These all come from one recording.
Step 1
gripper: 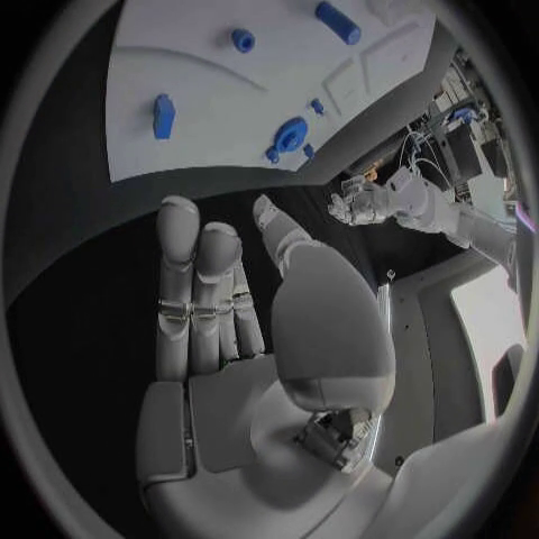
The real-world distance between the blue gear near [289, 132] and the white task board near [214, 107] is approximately thirteen centimetres.
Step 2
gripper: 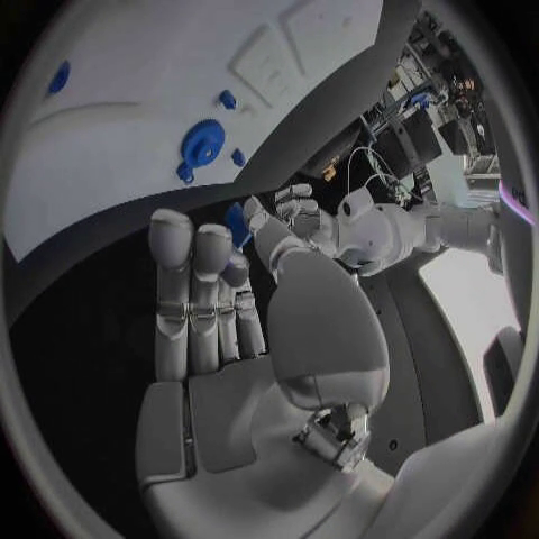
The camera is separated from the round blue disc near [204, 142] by fifteen centimetres.
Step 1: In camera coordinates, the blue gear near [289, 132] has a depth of nineteen centimetres.
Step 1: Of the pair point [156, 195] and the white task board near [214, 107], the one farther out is point [156, 195].
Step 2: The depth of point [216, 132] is fifteen centimetres.
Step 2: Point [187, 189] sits twenty-three centimetres from the camera.
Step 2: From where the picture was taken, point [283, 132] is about twenty-eight centimetres away.
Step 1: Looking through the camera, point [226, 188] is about twenty-nine centimetres away.
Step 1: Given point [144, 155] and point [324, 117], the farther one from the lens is point [324, 117].
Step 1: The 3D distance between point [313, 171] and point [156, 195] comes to forty-seven centimetres.
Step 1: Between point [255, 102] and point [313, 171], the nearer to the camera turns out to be point [255, 102].
